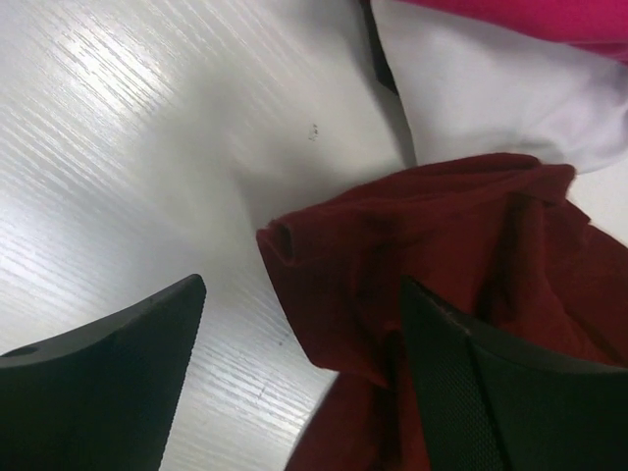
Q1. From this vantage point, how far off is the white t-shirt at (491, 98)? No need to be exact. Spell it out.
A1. six inches

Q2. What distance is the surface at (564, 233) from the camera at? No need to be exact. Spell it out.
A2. nine inches

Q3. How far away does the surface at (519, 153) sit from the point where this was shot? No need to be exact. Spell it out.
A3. six inches

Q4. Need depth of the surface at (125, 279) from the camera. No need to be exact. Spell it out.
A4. seven inches

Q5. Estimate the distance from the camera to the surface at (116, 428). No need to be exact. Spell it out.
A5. three inches

